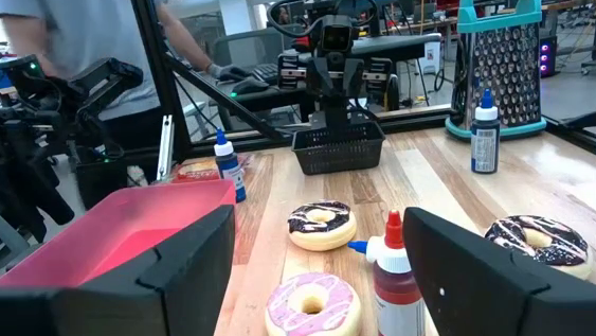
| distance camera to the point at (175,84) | 743 millimeters |
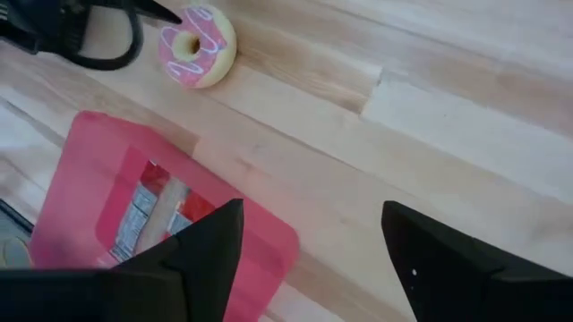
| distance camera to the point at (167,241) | 72 millimeters |
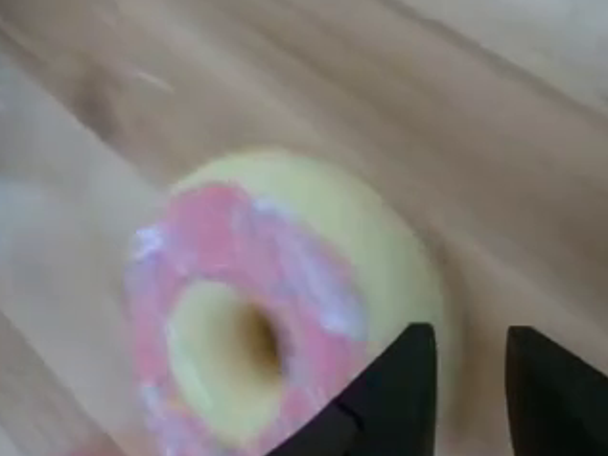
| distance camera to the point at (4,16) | 225 millimeters |
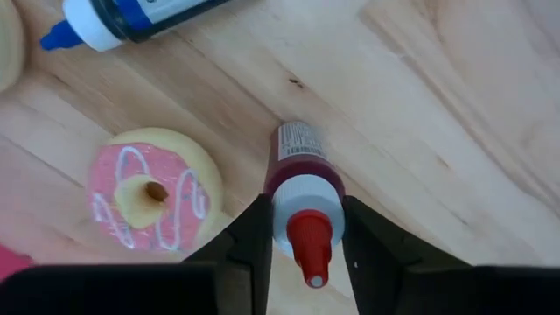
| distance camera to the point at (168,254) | 218 millimeters |
